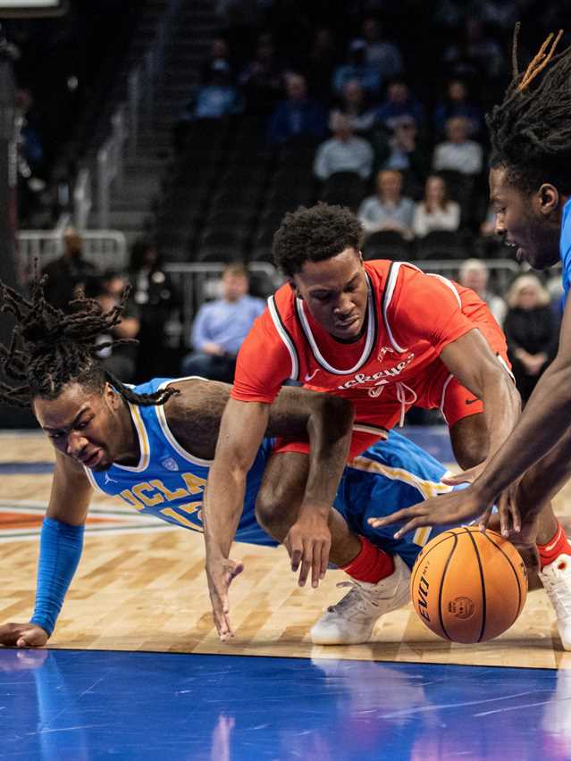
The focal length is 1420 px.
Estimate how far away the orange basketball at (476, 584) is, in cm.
366.4
